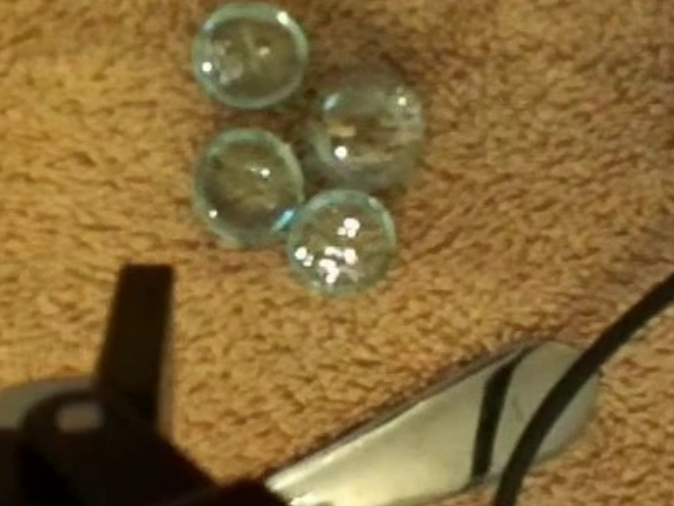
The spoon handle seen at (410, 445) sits 22 cm from the camera.
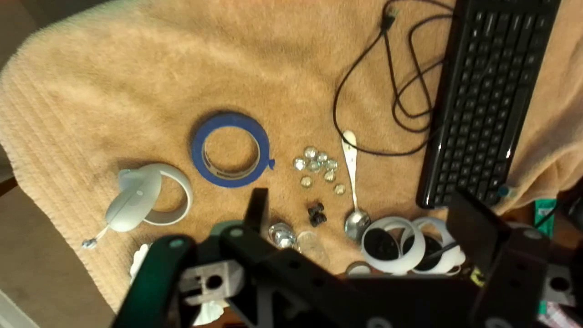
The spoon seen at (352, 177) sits 52 cm from the camera.
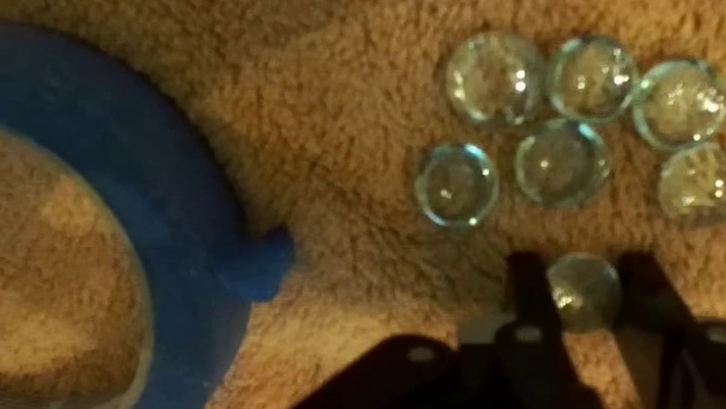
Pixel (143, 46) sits 16 cm from the camera.
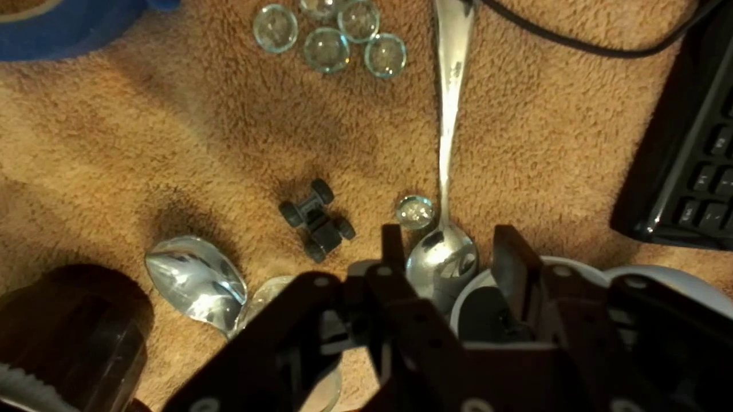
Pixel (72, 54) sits 16 cm from the camera.
